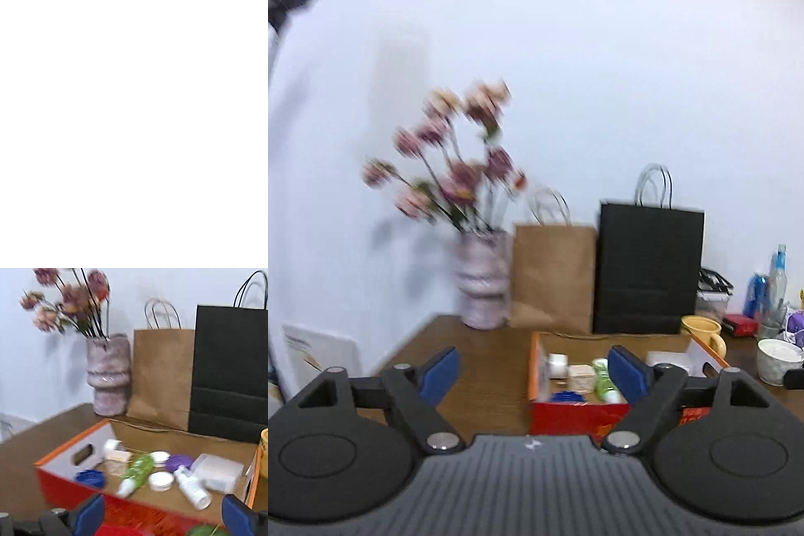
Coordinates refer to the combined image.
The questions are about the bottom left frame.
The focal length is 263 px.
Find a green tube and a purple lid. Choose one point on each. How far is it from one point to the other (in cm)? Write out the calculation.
Green tube: pixel (139, 470), depth ≈ 46.7 cm
Purple lid: pixel (180, 462), depth ≈ 50.0 cm
Difference across the image ≈ 7.5 cm
Depth difference = 50.0 - 46.7 = 3.3 cm
Distance = √(difference across the image² + depth difference²) = √(7.5² + 3.3²) = 8.2 cm
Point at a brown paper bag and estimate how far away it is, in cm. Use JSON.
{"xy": [162, 376], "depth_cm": 69.7}
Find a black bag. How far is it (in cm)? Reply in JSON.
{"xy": [246, 373], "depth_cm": 55.5}
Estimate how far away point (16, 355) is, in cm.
105.3
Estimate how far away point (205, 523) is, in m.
0.29
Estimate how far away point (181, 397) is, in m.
0.68
